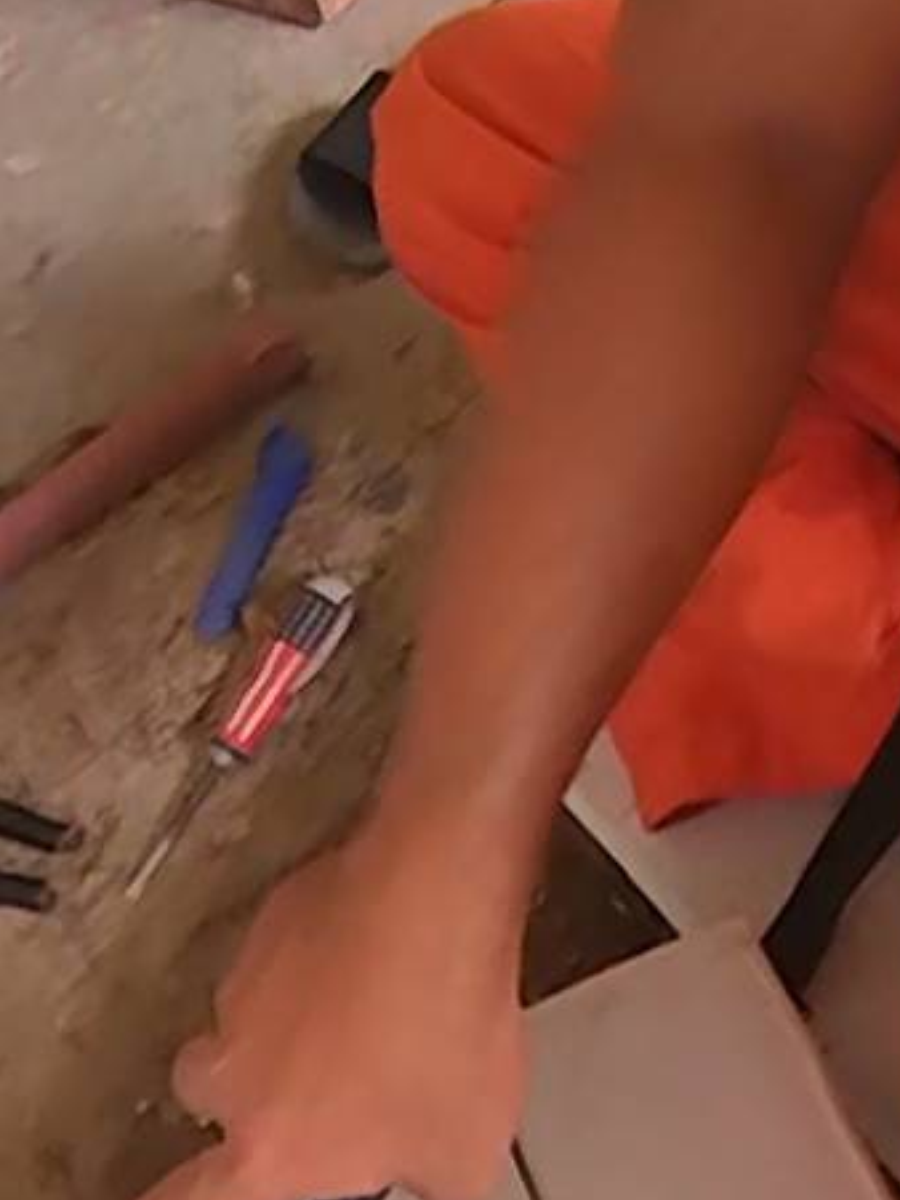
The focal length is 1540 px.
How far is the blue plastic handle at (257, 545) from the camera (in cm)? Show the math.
Opposite edges: (296, 433), (215, 642)
Actual size across the view ~ 12.4 cm
Size in pixels = sqrt((296 - 215)**2 + (642 - 433)**2) = 224 px
Depth = focal length * actual size / size in pixels = 1540 * 12.4 / 224 = 85.2 cm
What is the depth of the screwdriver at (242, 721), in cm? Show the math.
Opposite edges: (356, 592), (125, 895)
Actual size across the view ~ 19.2 cm
Size in pixels = sqrt((356 - 125)**2 + (895 - 592)**2) = 381 px
Depth = focal length * actual size / size in pixels = 1540 * 19.2 / 381 = 77.6 cm
